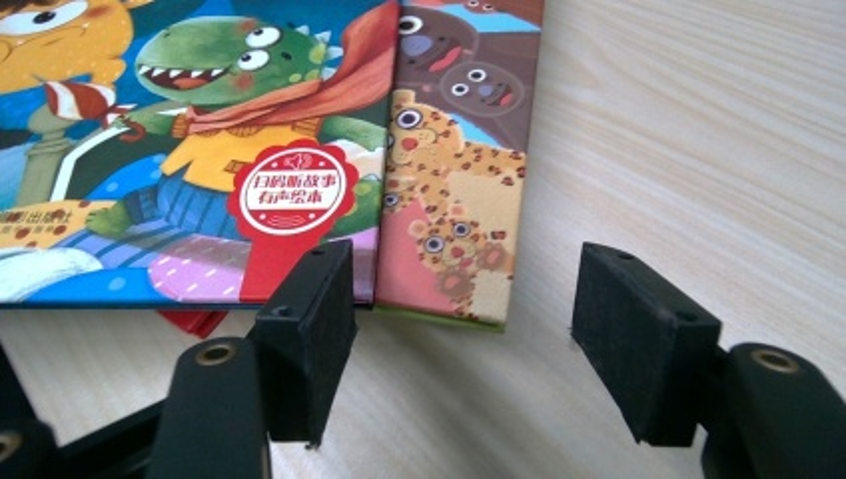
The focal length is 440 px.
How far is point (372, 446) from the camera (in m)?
0.126
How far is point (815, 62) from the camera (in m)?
0.187
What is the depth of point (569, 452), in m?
0.121
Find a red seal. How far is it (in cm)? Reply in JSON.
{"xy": [292, 194], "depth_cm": 11.4}
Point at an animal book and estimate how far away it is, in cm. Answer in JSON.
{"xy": [467, 46], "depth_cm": 16.3}
